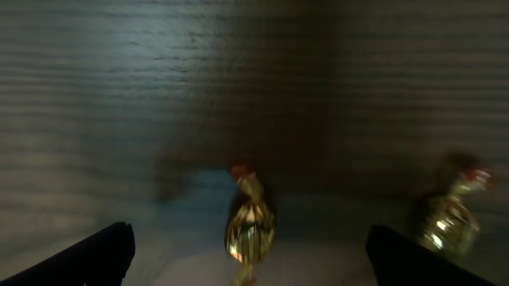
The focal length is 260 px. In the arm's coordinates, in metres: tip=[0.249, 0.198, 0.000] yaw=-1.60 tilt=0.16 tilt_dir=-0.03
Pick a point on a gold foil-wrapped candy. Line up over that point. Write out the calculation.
Gold foil-wrapped candy: at (248, 225)
Spot straight below the gripper: (254, 214)
Gap right in the image ≈ -0.002 m
Gap up in the image ≈ -0.004 m
Image right, in the arm's axes = (cos(yaw), sin(yaw)) = (cos(-1.60), sin(-1.60)) = (-0.029, -1.000)
Image up, in the arm's axes = (-sin(yaw), cos(yaw)) = (1.000, -0.029)
Move = gap right · image right + gap up · image up = -0.002 · (-0.029, -1.000) + (-0.004) · (1.000, -0.029) = (-0.004, 0.002) m
Goal = tip + move = (0.249, 0.198) + (-0.004, 0.002) = (0.245, 0.200) m
Length of the move = √((-0.004)² + 0.002²) = 0.004 m
Lined up before moving (within 0.02 m)? 0.004 < 0.02, so yes
